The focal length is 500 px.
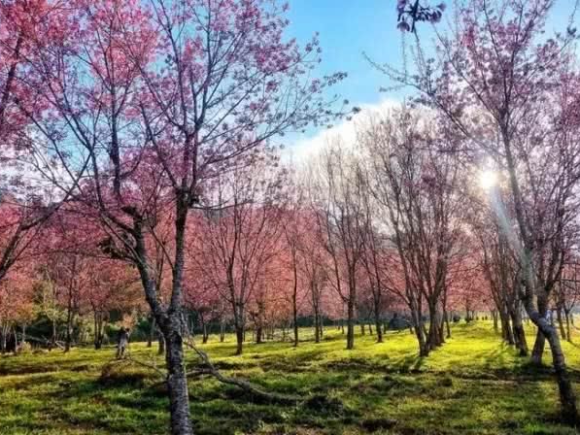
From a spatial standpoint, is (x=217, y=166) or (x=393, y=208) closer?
(x=217, y=166)

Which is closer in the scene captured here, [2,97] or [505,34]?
[2,97]

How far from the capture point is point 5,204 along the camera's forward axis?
11182mm

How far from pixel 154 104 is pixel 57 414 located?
8623mm

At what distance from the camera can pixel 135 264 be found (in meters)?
9.98

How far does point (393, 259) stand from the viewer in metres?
34.5

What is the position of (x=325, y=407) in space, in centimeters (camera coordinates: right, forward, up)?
(95, 1316, -500)

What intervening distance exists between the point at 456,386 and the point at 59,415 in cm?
1202

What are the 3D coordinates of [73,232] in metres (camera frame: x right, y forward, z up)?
(-4.98, 11.59, -0.35)

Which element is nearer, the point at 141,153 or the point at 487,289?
the point at 141,153

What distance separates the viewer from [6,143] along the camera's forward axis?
9.51 metres

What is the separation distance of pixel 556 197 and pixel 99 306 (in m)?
36.8

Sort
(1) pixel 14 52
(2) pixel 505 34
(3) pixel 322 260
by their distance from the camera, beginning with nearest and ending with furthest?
(1) pixel 14 52
(2) pixel 505 34
(3) pixel 322 260

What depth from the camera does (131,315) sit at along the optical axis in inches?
1802

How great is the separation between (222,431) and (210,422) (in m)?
0.85

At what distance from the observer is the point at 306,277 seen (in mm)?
46515

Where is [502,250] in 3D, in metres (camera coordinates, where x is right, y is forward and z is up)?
(11.15, 26.10, -1.76)

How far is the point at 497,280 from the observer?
100 ft

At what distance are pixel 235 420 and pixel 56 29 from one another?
9.19 metres

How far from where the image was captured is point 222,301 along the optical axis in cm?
4824

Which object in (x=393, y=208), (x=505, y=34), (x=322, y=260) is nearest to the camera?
(x=505, y=34)

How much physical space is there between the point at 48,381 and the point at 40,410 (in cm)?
638

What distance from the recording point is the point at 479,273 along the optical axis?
36.2 m
